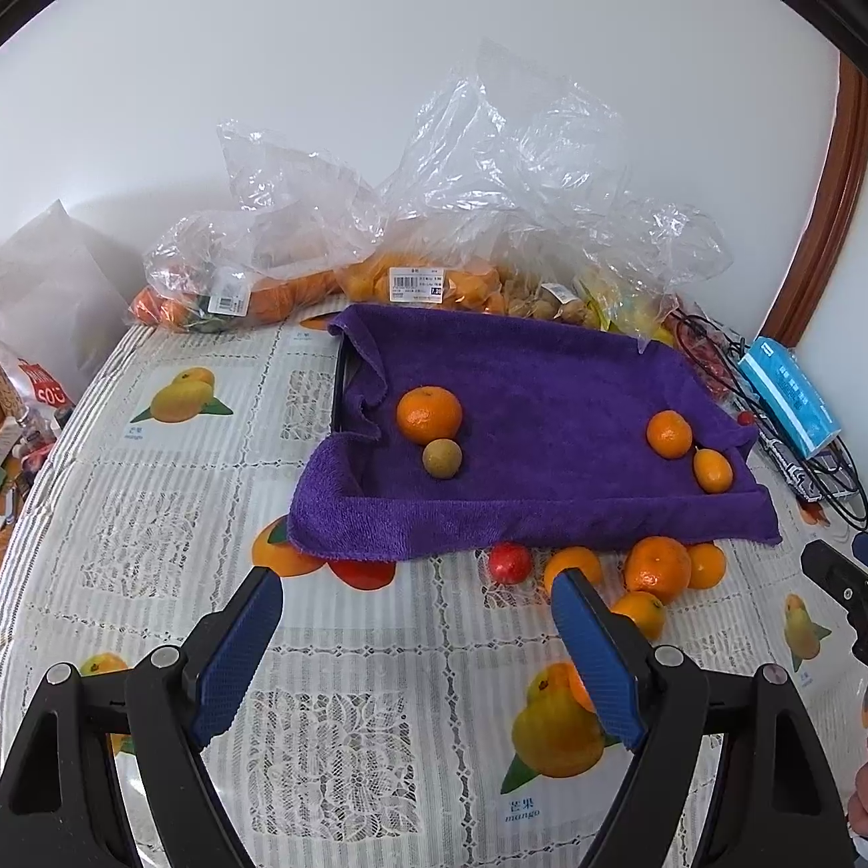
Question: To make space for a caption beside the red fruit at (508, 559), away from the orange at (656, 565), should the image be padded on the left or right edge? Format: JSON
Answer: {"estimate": "left"}

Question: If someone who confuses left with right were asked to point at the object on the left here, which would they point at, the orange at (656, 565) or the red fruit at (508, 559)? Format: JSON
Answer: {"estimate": "the orange"}

